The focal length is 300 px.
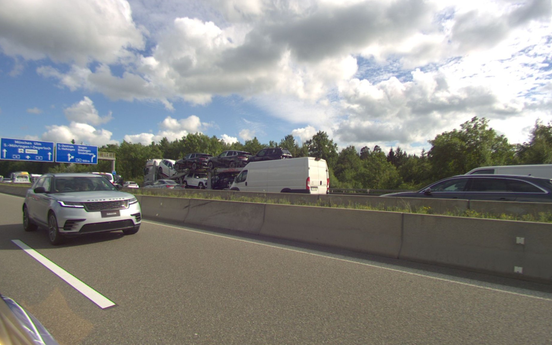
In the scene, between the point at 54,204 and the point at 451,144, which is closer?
the point at 54,204

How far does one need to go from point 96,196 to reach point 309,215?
6844 mm

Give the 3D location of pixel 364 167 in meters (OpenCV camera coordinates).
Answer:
(12.57, -0.63, 42.96)

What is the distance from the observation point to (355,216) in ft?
20.5

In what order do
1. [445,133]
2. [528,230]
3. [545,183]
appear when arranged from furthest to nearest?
[445,133]
[545,183]
[528,230]

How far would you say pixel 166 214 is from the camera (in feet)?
35.7

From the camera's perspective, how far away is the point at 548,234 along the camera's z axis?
4312 mm

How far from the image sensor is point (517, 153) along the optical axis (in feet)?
98.3

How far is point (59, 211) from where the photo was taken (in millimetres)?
8269

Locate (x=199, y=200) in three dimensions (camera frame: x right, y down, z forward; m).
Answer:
(-2.50, 0.90, 9.75)

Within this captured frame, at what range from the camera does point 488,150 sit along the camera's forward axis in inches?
1076

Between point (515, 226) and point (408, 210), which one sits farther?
point (408, 210)

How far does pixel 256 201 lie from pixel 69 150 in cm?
7547

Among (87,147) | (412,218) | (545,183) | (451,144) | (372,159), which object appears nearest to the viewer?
(412,218)

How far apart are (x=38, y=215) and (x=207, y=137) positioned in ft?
192

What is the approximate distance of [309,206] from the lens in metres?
7.14

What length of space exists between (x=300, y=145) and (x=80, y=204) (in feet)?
124

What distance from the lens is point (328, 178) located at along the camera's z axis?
52.7 feet

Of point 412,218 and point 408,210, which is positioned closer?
point 412,218

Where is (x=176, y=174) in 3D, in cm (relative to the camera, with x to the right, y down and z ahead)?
(-999, 19, 2977)

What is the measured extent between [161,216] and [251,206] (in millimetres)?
4480

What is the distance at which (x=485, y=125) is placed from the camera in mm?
30290

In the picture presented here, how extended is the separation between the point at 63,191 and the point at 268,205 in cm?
630
